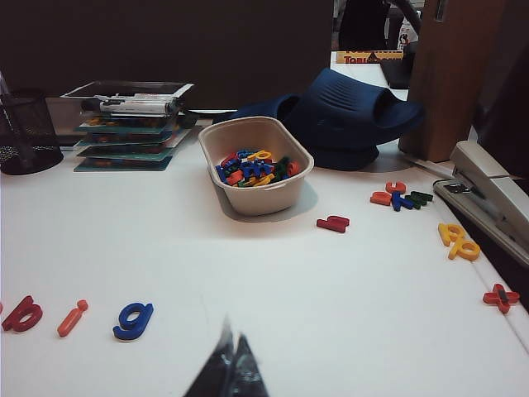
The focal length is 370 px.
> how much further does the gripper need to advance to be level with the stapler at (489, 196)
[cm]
27 centimetres
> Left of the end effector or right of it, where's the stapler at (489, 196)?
Right
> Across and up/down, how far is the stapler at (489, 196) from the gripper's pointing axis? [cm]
Right 23 centimetres; down 12 centimetres
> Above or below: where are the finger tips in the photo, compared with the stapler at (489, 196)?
Below
